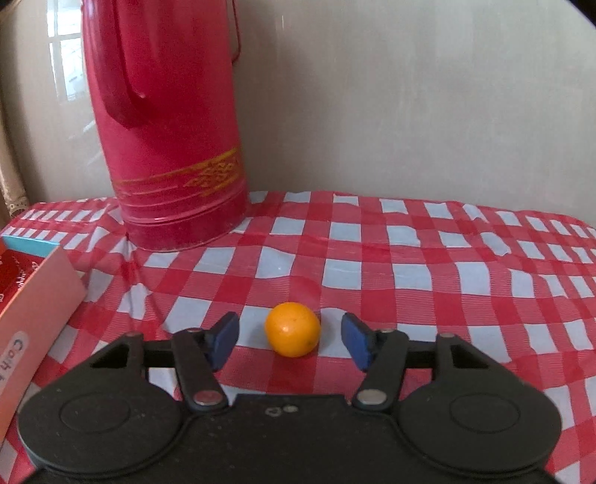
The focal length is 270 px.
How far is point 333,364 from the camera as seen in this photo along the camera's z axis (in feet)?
0.498

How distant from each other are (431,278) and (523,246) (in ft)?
0.482

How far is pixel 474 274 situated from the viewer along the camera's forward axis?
0.192 meters

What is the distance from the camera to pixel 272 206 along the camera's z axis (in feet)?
0.990

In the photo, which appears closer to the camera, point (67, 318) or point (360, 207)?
point (67, 318)

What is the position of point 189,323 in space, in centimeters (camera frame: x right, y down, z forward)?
(-7.1, 4.9, 18.1)

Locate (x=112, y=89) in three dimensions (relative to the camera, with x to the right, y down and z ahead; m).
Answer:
(-0.121, -0.111, 0.135)

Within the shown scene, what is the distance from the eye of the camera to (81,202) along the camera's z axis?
0.369 meters

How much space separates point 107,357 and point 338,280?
16.7 cm

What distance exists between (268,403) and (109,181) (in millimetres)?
484

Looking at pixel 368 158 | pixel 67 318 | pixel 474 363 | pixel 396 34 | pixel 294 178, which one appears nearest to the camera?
pixel 474 363

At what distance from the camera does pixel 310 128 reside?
30.2 cm

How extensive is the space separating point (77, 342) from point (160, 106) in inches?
7.63

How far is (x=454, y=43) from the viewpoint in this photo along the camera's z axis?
20.2 centimetres

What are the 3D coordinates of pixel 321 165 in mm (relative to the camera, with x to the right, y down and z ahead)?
(38, -107, 327)

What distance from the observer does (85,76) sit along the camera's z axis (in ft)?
0.925

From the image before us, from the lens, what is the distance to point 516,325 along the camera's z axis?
0.499 feet

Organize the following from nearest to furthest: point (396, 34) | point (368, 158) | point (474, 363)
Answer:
point (474, 363) < point (396, 34) < point (368, 158)

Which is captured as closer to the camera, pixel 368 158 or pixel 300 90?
pixel 300 90

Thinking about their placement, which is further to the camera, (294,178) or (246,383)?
(294,178)

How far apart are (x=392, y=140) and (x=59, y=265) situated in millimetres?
360

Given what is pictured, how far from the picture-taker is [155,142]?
0.190 metres

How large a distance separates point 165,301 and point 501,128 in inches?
16.10
